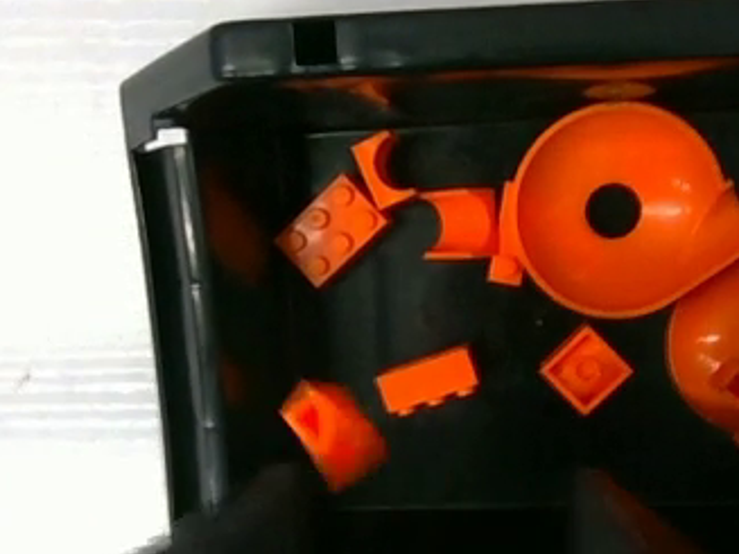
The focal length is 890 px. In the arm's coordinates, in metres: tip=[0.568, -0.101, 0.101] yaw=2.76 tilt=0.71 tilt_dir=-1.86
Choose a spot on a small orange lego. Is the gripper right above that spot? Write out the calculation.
Small orange lego: at (584, 369)
Spot straight below the gripper: (470, 398)
Gap right in the picture ~ 0.028 m
Gap up in the picture ~ 0.009 m
Picture right, in the arm's axes = (cos(yaw), sin(yaw)) = (cos(2.76), sin(2.76)) = (-0.928, 0.372)
Picture up, in the arm's axes = (-sin(yaw), cos(yaw)) = (-0.372, -0.928)
Move = gap right * picture right + gap up * picture up = 0.028 * (-0.928, 0.372) + 0.009 * (-0.372, -0.928) = (-0.029, 0.002) m
Goal = tip + move = (0.568, -0.101) + (-0.029, 0.002) = (0.539, -0.099) m
Distance to move = sqrt((-0.029)**2 + 0.002**2) = 0.029 m
Lined up (within 0.02 m)? 0.029 >= 0.02, so no
